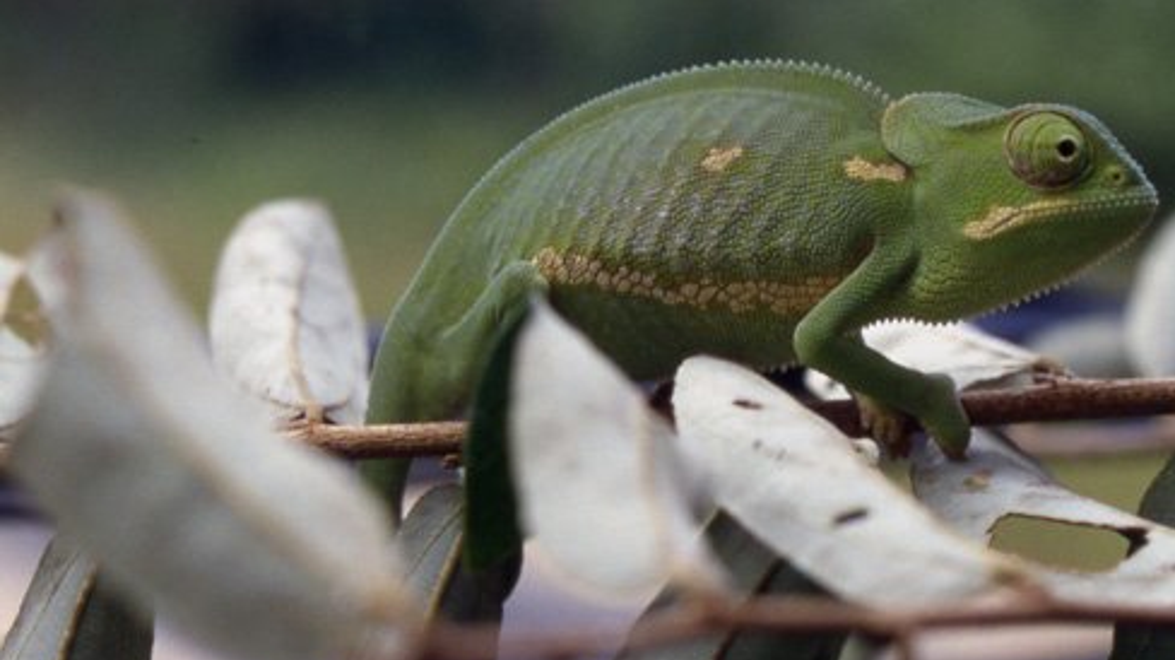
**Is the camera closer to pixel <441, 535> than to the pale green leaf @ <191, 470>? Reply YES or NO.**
NO.

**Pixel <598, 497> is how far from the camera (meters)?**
Pixel <598, 497> sits about 0.311 meters away.

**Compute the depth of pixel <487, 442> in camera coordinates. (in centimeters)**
Somewhere near 35.3 centimeters.

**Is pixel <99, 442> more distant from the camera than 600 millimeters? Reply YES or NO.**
NO.

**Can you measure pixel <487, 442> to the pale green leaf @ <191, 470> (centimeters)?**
About 7.0 centimeters.

